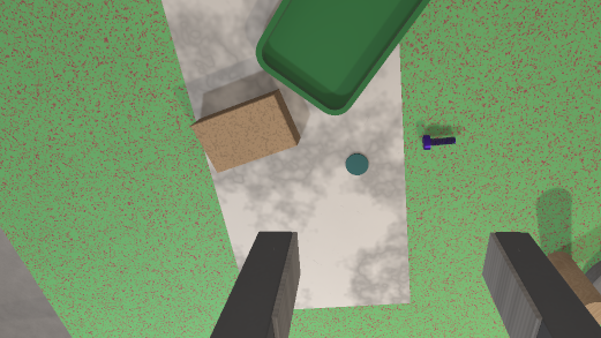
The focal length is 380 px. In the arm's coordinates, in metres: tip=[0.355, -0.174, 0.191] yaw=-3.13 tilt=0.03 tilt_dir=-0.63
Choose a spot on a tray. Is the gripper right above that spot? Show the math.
Tray: at (346, 9)
Where the gripper would land: (372, 70)
Error right in the image ≈ -0.024 m
Error up in the image ≈ 0.051 m
Image right, in the arm's axes = (cos(yaw), sin(yaw)) = (cos(-3.13), sin(-3.13)) = (-1.000, -0.012)
Image up, in the arm's axes = (-sin(yaw), cos(yaw)) = (0.012, -1.000)
Move = error right * image right + error up * image up = -0.024 * (-1.000, -0.012) + 0.051 * (0.012, -1.000) = (0.025, -0.051) m
Goal = tip + move = (0.355, -0.174) + (0.025, -0.051) = (0.380, -0.225) m
Distance to move = sqrt(0.025^2 + (-0.051)^2) = 0.057 m
Lined up (within 0.02 m)? 0.057 >= 0.02, so no
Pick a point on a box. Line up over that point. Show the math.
Box: at (247, 132)
Where the gripper would land: (372, 70)
Error right in the image ≈ -0.120 m
Error up in the image ≈ -0.056 m
Image right, in the arm's axes = (cos(yaw), sin(yaw)) = (cos(-3.13), sin(-3.13)) = (-1.000, -0.012)
Image up, in the arm's axes = (-sin(yaw), cos(yaw)) = (0.012, -1.000)
Move = error right * image right + error up * image up = -0.120 * (-1.000, -0.012) + (-0.056) * (0.012, -1.000) = (0.119, 0.057) m
Goal = tip + move = (0.355, -0.174) + (0.119, 0.057) = (0.474, -0.117) m
Distance to move = sqrt(0.119^2 + 0.057^2) = 0.132 m
Lined up already (within 0.02 m)? 0.132 >= 0.02, so no
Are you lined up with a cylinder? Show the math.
Cylinder: at (581, 286)
Where the gripper would land: (372, 70)
Error right in the image ≈ 0.220 m
Error up in the image ≈ -0.210 m
Image right, in the arm's axes = (cos(yaw), sin(yaw)) = (cos(-3.13), sin(-3.13)) = (-1.000, -0.012)
Image up, in the arm's axes = (-sin(yaw), cos(yaw)) = (0.012, -1.000)
Move = error right * image right + error up * image up = 0.220 * (-1.000, -0.012) + (-0.210) * (0.012, -1.000) = (-0.223, 0.207) m
Goal = tip + move = (0.355, -0.174) + (-0.223, 0.207) = (0.132, 0.033) m
Distance to move = sqrt((-0.223)^2 + 0.207^2) = 0.304 m
Lined up (within 0.02 m)? 0.304 >= 0.02, so no
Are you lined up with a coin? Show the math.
Coin: at (357, 164)
Where the gripper would land: (372, 70)
Error right in the image ≈ -0.015 m
Error up in the image ≈ -0.099 m
Image right, in the arm's axes = (cos(yaw), sin(yaw)) = (cos(-3.13), sin(-3.13)) = (-1.000, -0.012)
Image up, in the arm's axes = (-sin(yaw), cos(yaw)) = (0.012, -1.000)
Move = error right * image right + error up * image up = -0.015 * (-1.000, -0.012) + (-0.099) * (0.012, -1.000) = (0.014, 0.099) m
Goal = tip + move = (0.355, -0.174) + (0.014, 0.099) = (0.369, -0.075) m
Distance to move = sqrt(0.014^2 + 0.099^2) = 0.100 m
Lined up (within 0.02 m)? 0.100 >= 0.02, so no
